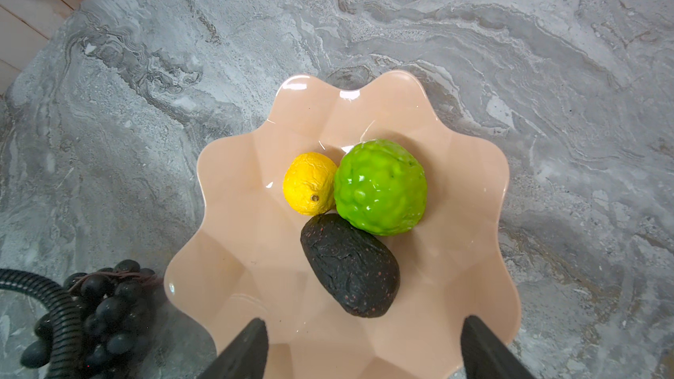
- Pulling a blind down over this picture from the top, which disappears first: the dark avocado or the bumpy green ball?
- The bumpy green ball.
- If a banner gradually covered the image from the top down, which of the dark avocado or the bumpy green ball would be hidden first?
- The bumpy green ball.
